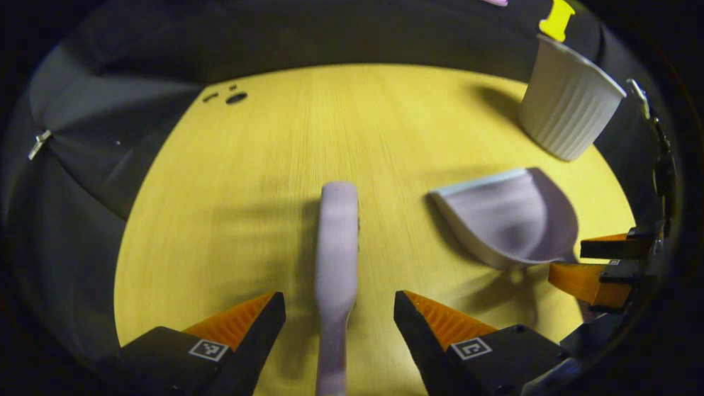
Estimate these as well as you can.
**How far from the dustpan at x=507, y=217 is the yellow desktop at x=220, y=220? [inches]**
It's about 14.7 in.

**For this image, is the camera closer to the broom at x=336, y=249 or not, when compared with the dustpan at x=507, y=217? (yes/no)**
yes

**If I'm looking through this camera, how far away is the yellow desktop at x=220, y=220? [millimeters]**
The yellow desktop at x=220, y=220 sits about 254 mm away.

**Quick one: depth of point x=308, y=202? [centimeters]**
27.0 cm, roughly.

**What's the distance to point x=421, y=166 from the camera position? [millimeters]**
Its depth is about 301 mm.

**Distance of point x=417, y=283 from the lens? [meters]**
I'd say 0.214 m.

